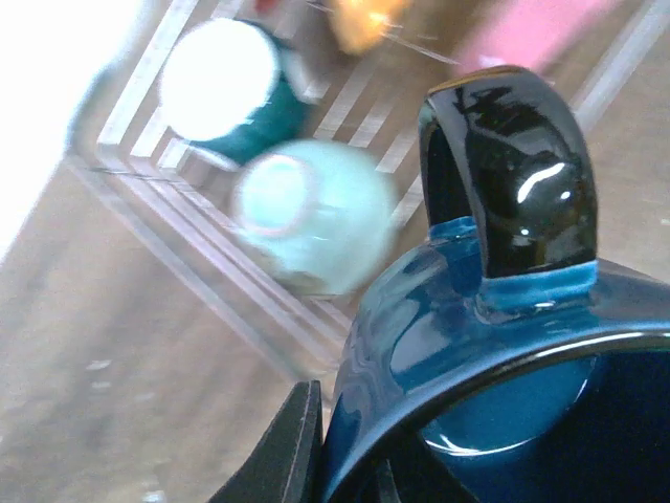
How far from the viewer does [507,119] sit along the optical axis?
6.4cm

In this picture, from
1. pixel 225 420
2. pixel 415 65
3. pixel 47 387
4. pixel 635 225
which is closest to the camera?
pixel 635 225

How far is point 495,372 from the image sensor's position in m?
0.063

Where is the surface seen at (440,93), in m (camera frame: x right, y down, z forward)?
(0.019, -0.030, 0.075)

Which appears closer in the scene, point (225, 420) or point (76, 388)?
point (225, 420)

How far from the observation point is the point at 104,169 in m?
0.461

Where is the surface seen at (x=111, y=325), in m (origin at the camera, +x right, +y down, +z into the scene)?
(-0.235, 0.072, 0.419)

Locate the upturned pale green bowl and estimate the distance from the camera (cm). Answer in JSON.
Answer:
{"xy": [314, 216], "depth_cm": 24.3}

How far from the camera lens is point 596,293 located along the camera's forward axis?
7.0 cm

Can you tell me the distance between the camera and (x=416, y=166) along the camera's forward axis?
1.027ft

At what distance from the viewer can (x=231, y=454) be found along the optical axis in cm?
34.0

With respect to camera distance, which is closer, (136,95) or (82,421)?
(82,421)

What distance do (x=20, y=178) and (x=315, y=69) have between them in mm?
382

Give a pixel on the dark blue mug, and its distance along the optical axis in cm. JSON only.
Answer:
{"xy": [504, 347], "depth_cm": 6.5}

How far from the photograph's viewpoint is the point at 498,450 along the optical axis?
5.33 inches

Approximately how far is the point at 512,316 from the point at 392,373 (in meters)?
0.024

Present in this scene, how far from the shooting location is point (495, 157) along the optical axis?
0.204 feet

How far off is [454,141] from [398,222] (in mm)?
244

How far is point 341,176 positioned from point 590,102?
17.6cm
